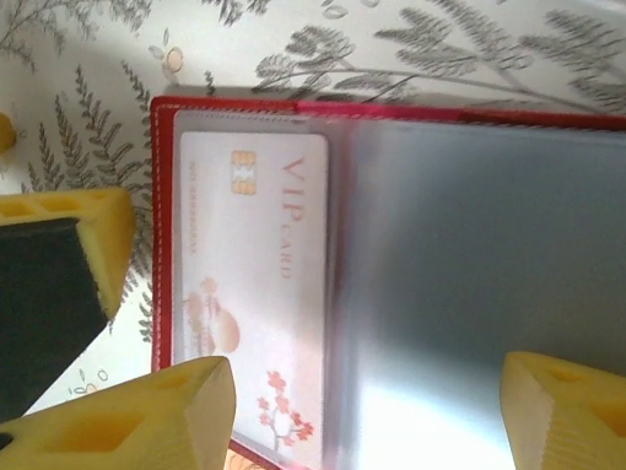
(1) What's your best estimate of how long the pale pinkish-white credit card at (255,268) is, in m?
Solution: 0.093 meters.
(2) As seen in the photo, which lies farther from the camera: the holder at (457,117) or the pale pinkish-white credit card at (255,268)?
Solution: The pale pinkish-white credit card.
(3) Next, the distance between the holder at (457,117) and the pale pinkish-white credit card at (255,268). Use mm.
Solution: 69 millimeters.
